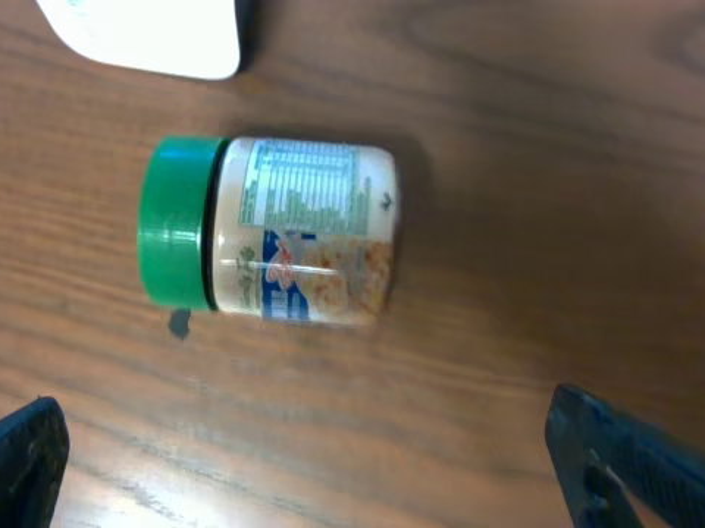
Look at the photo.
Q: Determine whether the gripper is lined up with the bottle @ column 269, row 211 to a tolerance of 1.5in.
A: Yes.
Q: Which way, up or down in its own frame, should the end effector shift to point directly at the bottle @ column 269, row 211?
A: Up.
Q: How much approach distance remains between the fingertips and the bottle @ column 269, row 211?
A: 3in.
